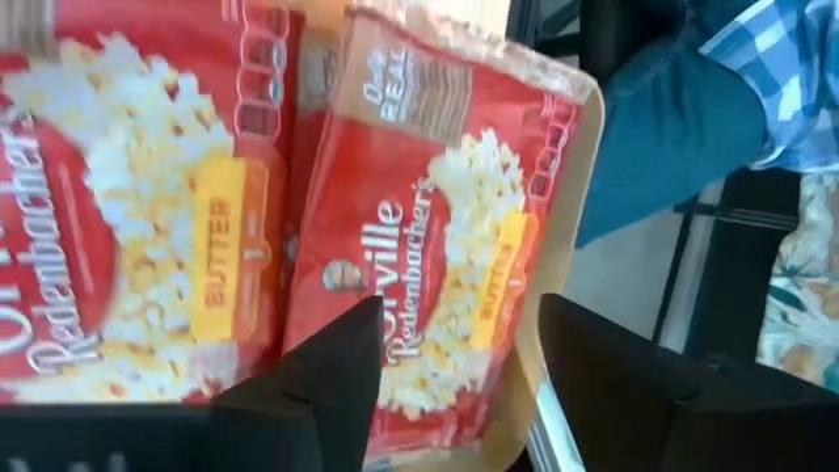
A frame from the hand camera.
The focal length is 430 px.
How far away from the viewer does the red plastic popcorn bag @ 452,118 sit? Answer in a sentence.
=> The red plastic popcorn bag @ 452,118 lies at roughly 0.156 m from the camera.
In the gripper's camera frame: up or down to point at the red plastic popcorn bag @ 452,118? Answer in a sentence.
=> To face the red plastic popcorn bag @ 452,118 head-on, the arm should shift in its camera frame up.
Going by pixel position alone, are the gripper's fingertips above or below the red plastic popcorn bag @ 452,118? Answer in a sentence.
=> In the image, the gripper's fingertips are below the red plastic popcorn bag @ 452,118.
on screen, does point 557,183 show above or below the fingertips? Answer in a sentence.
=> In the picture, point 557,183 is above the fingertips.
